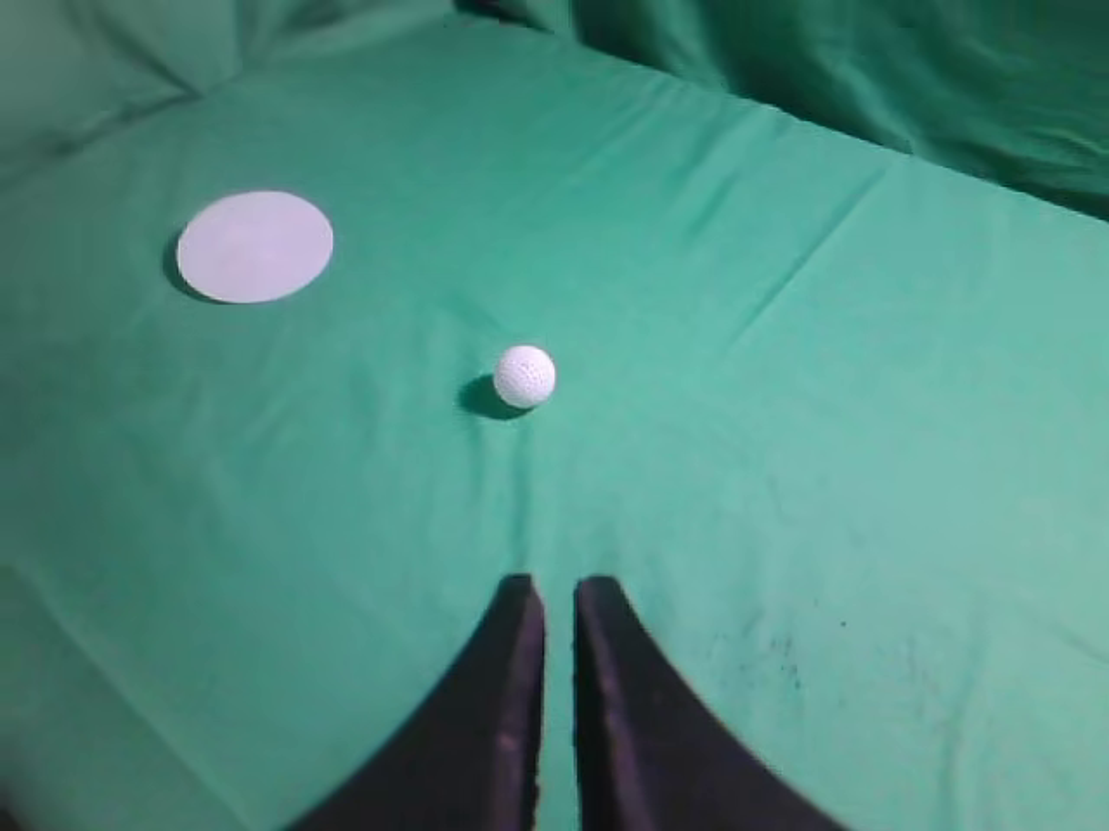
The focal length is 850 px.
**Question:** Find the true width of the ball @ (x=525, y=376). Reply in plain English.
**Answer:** The ball @ (x=525, y=376) is roughly 3.8 cm across.

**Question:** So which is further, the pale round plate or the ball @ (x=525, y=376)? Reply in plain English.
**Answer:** Ranking the pale round plate and the ball @ (x=525, y=376) by depth, the farther comes out as the pale round plate.

